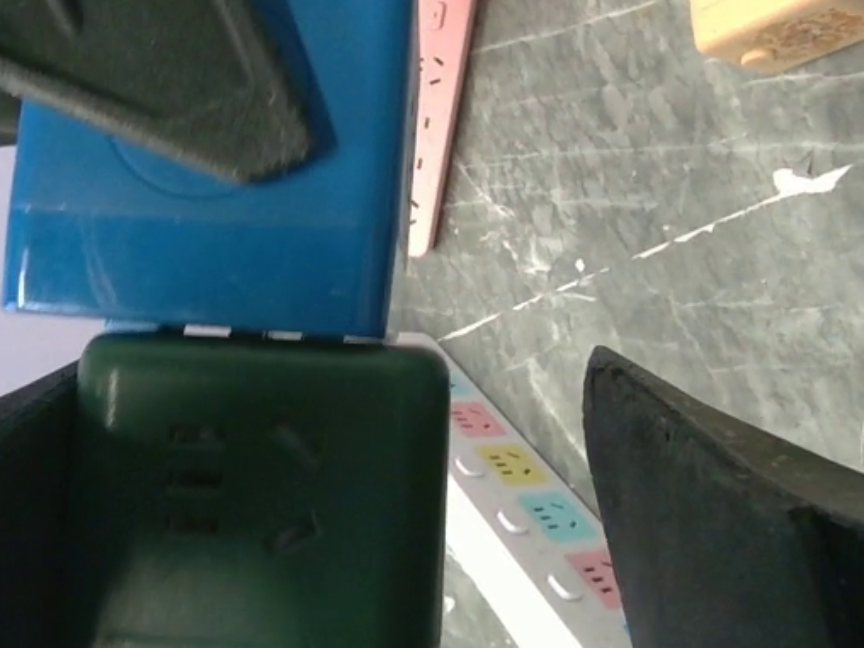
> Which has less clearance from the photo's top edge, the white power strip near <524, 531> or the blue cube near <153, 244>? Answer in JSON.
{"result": "the blue cube"}
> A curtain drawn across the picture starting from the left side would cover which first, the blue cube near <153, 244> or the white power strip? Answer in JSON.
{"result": "the blue cube"}
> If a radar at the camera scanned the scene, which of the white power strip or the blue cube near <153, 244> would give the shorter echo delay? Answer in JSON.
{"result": "the blue cube"}
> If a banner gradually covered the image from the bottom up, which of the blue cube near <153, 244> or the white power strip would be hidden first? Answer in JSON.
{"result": "the white power strip"}
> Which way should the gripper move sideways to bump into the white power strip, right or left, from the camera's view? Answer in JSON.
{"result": "right"}
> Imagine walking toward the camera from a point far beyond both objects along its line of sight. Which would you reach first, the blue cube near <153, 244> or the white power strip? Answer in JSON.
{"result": "the white power strip"}
